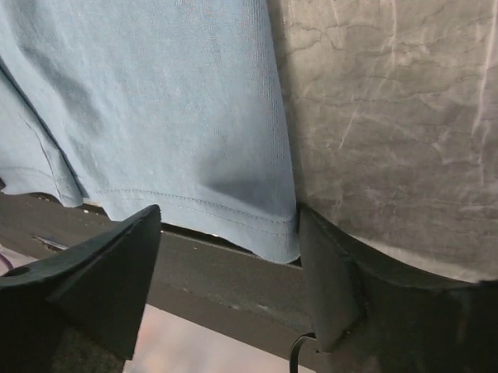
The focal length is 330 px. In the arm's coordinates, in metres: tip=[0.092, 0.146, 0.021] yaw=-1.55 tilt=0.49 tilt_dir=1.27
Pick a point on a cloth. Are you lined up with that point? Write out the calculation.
Cloth: at (147, 78)
Spot straight below the gripper: (237, 200)
Gap right in the image ≈ -0.047 m
Gap up in the image ≈ 0.049 m
Image right, in the arm's axes = (cos(yaw), sin(yaw)) = (cos(-1.55), sin(-1.55)) = (0.021, -1.000)
Image up, in the arm's axes = (-sin(yaw), cos(yaw)) = (1.000, 0.021)
Move = gap right × image right + gap up × image up = -0.047 × (0.021, -1.000) + 0.049 × (1.000, 0.021) = (0.048, 0.048) m
New position = tip + move = (0.092, 0.146) + (0.048, 0.048) = (0.140, 0.194) m
Distance to move = √(0.048² + 0.048²) = 0.068 m
Lined up (within 0.02 m)? 0.068 ≥ 0.02, so no
